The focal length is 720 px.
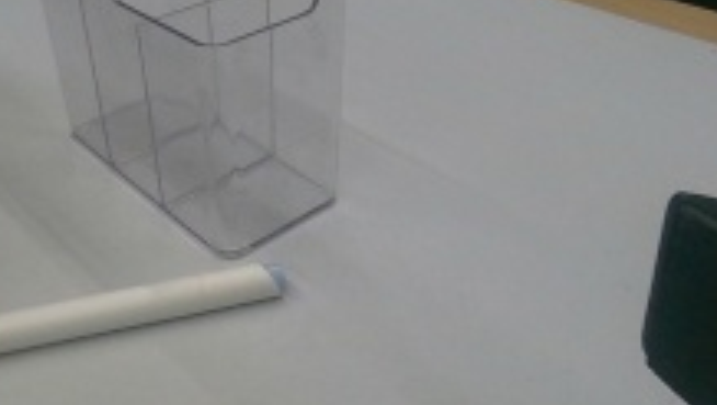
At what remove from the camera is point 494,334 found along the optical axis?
0.791 ft

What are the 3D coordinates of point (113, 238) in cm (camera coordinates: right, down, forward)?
(-9.5, 1.4, 26.6)

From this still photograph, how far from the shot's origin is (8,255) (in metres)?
0.25

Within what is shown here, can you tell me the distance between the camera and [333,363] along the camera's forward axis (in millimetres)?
226

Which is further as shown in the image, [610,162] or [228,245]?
[610,162]

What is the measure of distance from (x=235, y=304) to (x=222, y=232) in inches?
1.08

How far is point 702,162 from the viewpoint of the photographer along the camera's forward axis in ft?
1.08

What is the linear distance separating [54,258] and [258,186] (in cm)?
8.3

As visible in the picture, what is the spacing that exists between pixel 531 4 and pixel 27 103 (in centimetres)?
30.7

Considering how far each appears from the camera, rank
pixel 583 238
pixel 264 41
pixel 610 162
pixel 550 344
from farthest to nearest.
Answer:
1. pixel 610 162
2. pixel 583 238
3. pixel 550 344
4. pixel 264 41

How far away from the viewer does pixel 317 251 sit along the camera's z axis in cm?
26.7

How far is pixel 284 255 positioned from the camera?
0.869 feet

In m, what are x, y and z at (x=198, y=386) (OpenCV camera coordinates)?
(-0.049, 0.056, 0.214)

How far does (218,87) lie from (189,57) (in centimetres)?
1.3

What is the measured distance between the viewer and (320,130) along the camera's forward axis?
261 mm

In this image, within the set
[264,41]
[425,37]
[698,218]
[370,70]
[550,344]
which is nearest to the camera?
[698,218]

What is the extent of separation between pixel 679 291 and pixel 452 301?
16.5 cm

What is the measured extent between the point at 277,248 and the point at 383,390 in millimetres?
72

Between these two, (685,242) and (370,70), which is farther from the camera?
(370,70)

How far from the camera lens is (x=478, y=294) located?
25.5cm

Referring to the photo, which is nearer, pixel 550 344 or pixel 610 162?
pixel 550 344

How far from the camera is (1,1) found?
1.487 ft

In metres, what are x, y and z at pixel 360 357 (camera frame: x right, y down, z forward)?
(-0.001, 0.048, 0.229)
